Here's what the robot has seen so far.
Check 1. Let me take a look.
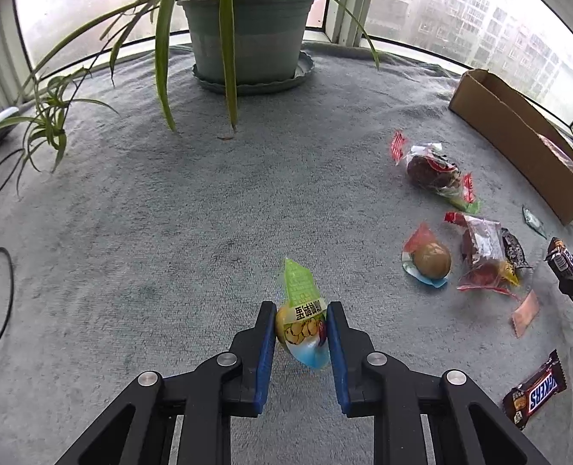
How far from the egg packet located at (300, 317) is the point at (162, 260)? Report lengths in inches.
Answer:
4.0 in
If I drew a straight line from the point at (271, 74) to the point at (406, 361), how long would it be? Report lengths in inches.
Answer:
11.1 in
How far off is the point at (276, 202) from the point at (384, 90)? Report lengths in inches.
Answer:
9.2 in
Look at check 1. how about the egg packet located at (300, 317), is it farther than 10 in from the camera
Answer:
no
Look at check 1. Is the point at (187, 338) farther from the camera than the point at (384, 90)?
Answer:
no
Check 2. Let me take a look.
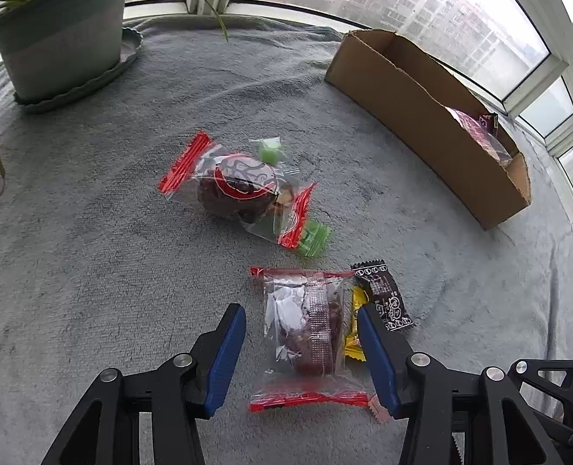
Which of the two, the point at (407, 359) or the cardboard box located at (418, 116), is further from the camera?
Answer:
the cardboard box located at (418, 116)
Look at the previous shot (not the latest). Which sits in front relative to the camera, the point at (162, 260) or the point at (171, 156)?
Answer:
the point at (162, 260)
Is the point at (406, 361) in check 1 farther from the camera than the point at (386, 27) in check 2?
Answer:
no
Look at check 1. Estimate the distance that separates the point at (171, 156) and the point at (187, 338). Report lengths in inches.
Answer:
5.8 in
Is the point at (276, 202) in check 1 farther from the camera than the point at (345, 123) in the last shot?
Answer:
no
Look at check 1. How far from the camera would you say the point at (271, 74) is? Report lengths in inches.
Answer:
9.6 in
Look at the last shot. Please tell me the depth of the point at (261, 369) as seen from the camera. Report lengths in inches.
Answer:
4.7 in
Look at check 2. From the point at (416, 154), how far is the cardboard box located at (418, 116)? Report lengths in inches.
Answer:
1.7 in
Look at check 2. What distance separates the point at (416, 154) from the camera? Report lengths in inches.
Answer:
9.3 in
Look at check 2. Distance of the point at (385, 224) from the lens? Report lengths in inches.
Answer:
7.2 in
